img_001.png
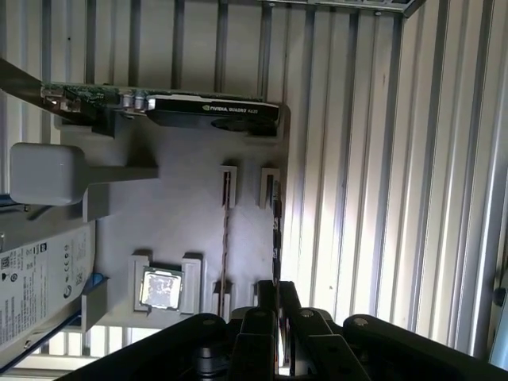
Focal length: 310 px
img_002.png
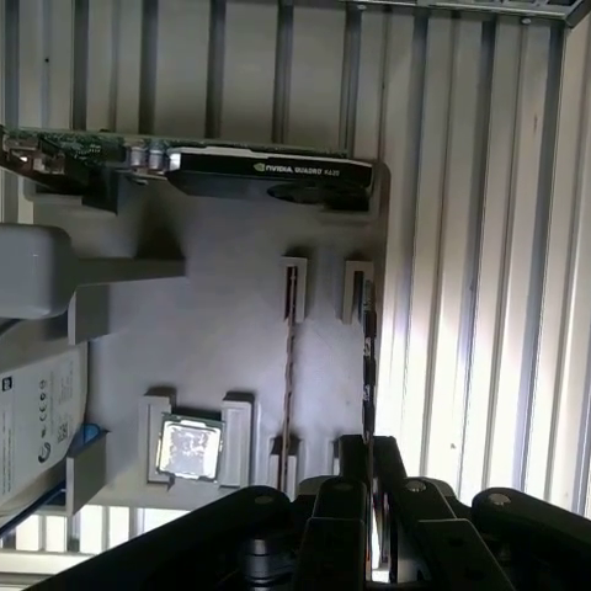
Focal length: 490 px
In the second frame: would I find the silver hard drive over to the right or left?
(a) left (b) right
(a) left
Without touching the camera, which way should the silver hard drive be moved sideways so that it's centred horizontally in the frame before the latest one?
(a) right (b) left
(a) right
